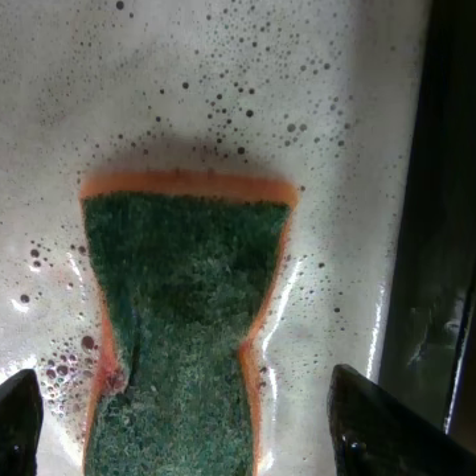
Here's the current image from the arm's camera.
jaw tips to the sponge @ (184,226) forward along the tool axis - 2.7 centimetres
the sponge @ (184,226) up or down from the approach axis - up
